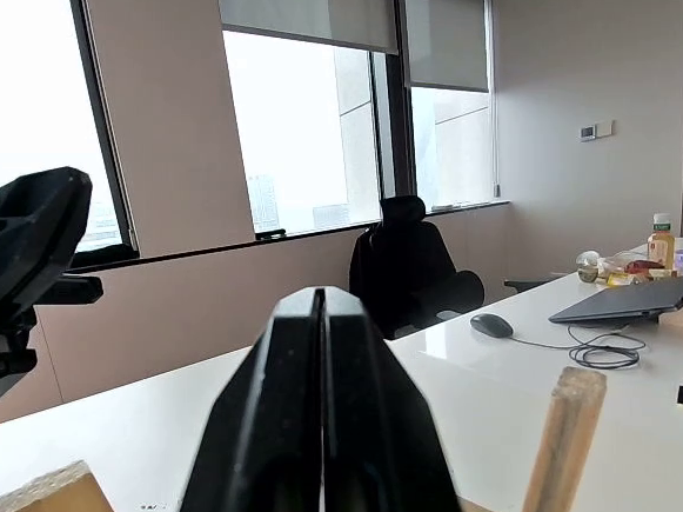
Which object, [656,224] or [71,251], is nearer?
[71,251]

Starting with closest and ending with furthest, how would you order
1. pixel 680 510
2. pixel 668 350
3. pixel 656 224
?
pixel 680 510, pixel 668 350, pixel 656 224

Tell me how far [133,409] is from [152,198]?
948mm

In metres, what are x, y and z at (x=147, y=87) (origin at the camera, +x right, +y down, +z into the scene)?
(-0.722, -0.625, 1.351)

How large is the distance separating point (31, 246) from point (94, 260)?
4.712ft

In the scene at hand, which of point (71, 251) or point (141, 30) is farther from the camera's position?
point (141, 30)

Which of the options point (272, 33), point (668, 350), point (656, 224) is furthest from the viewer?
point (272, 33)

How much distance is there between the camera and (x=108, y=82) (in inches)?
50.62

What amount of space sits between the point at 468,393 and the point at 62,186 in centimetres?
61.5

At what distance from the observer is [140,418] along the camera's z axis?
0.61 metres

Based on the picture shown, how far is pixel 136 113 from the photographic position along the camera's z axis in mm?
1335

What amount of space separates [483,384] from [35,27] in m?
1.78

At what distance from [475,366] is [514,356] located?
91mm

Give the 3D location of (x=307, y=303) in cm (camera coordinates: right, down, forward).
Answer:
(-0.8, 1.2, 8.6)

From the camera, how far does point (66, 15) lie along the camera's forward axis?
50.54 inches

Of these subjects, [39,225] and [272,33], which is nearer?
[39,225]

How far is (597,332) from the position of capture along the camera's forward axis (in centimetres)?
77.2

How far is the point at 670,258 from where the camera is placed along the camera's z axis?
3.508 ft

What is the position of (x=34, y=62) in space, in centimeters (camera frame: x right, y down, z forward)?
(-107.8, -67.8, 124.6)

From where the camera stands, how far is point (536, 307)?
3.163 feet

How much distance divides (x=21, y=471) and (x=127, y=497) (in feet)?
0.68

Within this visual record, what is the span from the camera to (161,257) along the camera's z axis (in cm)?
138.7

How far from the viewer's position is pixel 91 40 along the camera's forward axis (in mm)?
1259
